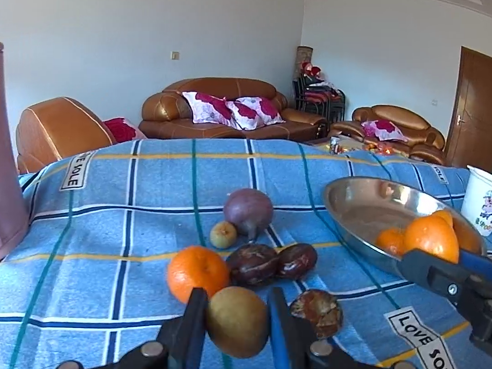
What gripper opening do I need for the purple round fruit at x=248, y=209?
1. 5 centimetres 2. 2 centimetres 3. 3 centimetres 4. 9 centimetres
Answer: 1
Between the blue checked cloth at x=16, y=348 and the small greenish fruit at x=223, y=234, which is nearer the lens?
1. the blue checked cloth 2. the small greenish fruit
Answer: 1
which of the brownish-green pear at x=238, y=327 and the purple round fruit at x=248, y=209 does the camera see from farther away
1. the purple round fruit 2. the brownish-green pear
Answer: 1
